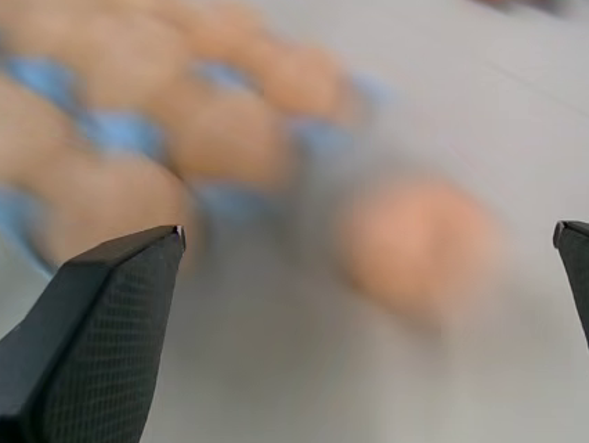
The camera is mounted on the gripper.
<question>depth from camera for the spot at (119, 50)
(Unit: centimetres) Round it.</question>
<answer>23 centimetres</answer>
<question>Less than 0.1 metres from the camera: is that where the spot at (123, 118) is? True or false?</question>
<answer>false</answer>
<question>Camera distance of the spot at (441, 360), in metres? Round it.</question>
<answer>0.17 metres</answer>
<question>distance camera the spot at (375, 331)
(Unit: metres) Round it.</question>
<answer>0.18 metres</answer>
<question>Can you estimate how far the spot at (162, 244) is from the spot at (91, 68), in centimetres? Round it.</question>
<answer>16 centimetres</answer>
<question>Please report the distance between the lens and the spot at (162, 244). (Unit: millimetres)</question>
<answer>94 millimetres</answer>
